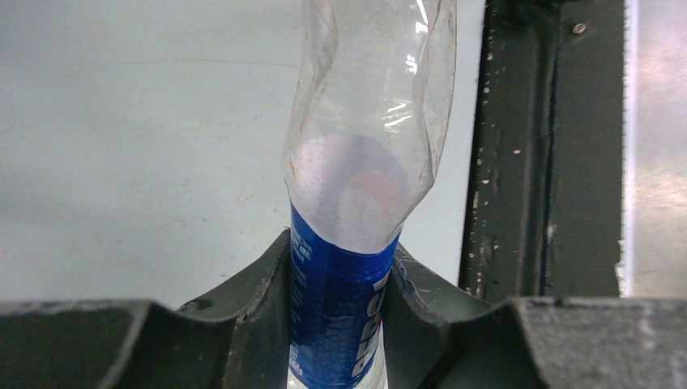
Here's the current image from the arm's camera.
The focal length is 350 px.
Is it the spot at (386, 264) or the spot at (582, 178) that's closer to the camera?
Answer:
the spot at (386, 264)
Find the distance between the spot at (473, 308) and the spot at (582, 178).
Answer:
roughly 278 mm
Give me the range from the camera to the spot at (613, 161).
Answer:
roughly 288 mm
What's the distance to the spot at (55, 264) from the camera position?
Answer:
roughly 298 mm
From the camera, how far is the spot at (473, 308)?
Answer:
roughly 70 mm
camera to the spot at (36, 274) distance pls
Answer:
roughly 297 mm
